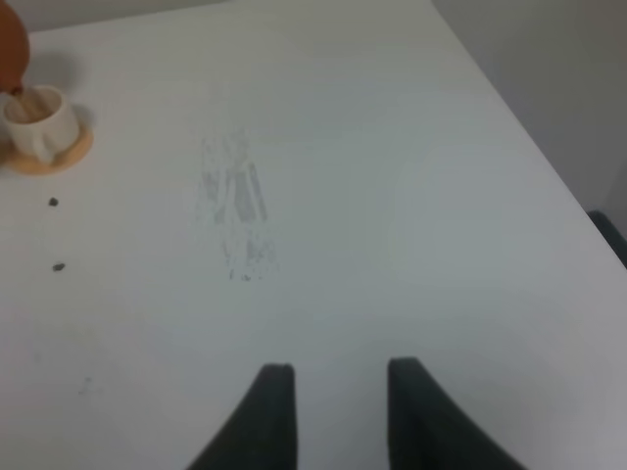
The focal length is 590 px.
range to the surface at [110, 58] ... 62.1 centimeters.
camera-nearest of the surface at [168, 199] and the surface at [278, 303] ... The surface at [278, 303].
lens-to-surface at [268, 274] distance ... 43.8 centimeters.
measured depth of the surface at [358, 421] ... 36.5 centimeters.
viewer distance to the surface at [145, 149] ... 53.0 centimeters.
sensor-to-surface at [115, 304] distance ... 42.3 centimeters.
est. distance the surface at [278, 303] to the surface at [110, 58] ... 36.0 centimeters.
